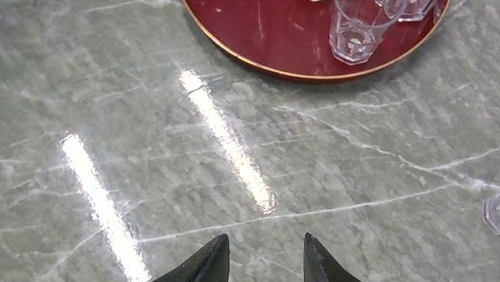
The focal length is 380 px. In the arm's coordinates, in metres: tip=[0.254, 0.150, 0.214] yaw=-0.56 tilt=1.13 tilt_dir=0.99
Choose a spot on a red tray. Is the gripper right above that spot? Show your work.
Red tray: pixel (250, 10)
Spot straight below the gripper: (265, 276)
Offset right in the picture ≈ -0.022 m
Offset up in the picture ≈ 0.279 m
Picture right, in the arm's axes = (cos(yaw), sin(yaw)) = (cos(-0.56), sin(-0.56)) = (0.847, -0.531)
Picture up, in the arm's axes = (-sin(yaw), cos(yaw)) = (0.531, 0.847)
Move = offset right × picture right + offset up × picture up = -0.022 × (0.847, -0.531) + 0.279 × (0.531, 0.847) = (0.130, 0.248) m
Goal = tip + move = (0.254, 0.150) + (0.130, 0.248) = (0.384, 0.398) m
Distance to move = √(0.130² + 0.248²) = 0.280 m
Lined up (within 0.02 m)? 0.280 ≥ 0.02, so no
